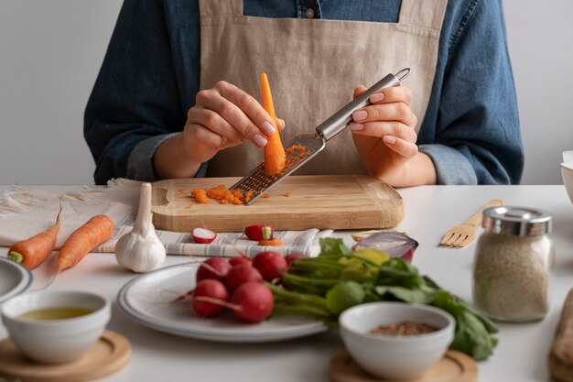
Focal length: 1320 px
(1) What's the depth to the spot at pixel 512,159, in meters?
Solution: 1.93 m.
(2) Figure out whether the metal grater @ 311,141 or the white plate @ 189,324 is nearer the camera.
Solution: The white plate.
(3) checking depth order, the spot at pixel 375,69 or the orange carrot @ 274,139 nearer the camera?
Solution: The orange carrot @ 274,139.
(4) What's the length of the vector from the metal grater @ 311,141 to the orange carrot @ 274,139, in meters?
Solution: 0.06 m.
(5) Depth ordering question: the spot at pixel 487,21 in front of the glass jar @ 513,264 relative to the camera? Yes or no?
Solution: No.
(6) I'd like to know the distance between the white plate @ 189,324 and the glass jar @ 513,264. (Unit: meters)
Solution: 0.29 m.
